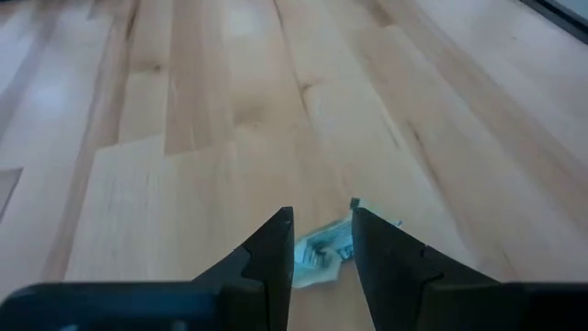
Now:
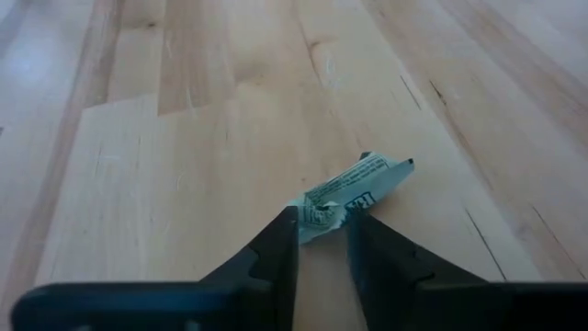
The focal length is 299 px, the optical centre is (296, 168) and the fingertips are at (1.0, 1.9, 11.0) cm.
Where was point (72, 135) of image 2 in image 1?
[86, 175]
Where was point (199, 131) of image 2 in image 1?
[202, 171]
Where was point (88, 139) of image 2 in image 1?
[101, 179]
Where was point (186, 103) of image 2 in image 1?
[190, 144]
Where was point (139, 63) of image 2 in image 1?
[146, 106]
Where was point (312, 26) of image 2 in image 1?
[304, 69]
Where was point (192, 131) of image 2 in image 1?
[196, 171]
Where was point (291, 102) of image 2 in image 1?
[285, 144]
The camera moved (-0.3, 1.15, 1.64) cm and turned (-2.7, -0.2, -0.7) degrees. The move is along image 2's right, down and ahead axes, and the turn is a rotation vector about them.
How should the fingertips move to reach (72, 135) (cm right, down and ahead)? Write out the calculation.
Same point in image 1: (86, 175)
Lens distortion: small
Without the rotation = (86, 175) rotated by (2.7, 0.2, 0.7) degrees = (88, 158)
Parallax in y = 158 − 135 = 23 px
Pixels from centre = 158 − 168 = -10 px
Depth = (focal length × move down − pixels from centre × move ahead) / parallax = (299 × 1.15 − (-10) × 1.64) / 23 = (343.85 − (-16.4)) / 23 = 360.25 / 23 = 15.7 cm
Right of the camera ≈ -12.0 cm
Down from the camera ≈ -1.7 cm
From the fingertips = (right, down, depth) − fingertips = (-12.0, -1.7, 15.7) − (1.0, 1.9, 11.0) = (-13.0, -3.6, 4.7) cm
Between the fingers? no
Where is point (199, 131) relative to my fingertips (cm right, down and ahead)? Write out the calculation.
Same point in image 1: (202, 171)
Lens distortion: small
Without the rotation = (202, 171) rotated by (2.7, 0.2, 0.7) degrees = (203, 156)
Parallax in y = 156 − 131 = 25 px
Pixels from centre = 156 − 168 = -12 px
Depth = (focal length × move down − pixels from centre × move ahead) / parallax = (299 × 1.15 − (-12) × 1.64) / 25 = (343.85 − (-19.68)) / 25 = 363.53 / 25 = 14.5 cm
Right of the camera = (x − centre x) × depth / focal length = (199 − 296) × 14.5 / 299 = -4.7 cm
Down from the camera = (y − centre y) × depth / focal length = (131 − 168) × 14.5 / 299 = -1.8 cm
From the fingertips = (right, down, depth) − fingertips = (-4.7, -1.8, 14.5) − (1.0, 1.9, 11.0) = (-5.7, -3.7, 3.5) cm
Between the fingers? no
